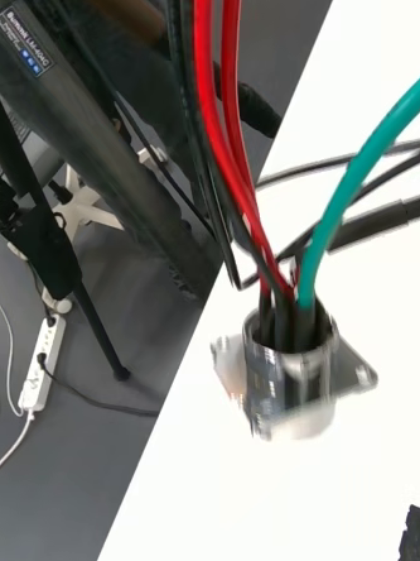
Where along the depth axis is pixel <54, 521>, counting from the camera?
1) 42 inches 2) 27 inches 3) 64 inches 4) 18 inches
1) 42 inches

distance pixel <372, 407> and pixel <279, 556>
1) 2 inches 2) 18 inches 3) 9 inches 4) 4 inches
4) 4 inches

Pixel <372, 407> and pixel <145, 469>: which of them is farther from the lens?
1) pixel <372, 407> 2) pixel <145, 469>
2) pixel <145, 469>

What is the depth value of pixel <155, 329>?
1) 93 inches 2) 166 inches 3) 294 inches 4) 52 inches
4) 52 inches

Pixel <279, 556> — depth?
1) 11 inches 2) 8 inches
1) 11 inches

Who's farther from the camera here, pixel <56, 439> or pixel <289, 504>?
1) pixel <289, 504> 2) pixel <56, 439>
2) pixel <56, 439>

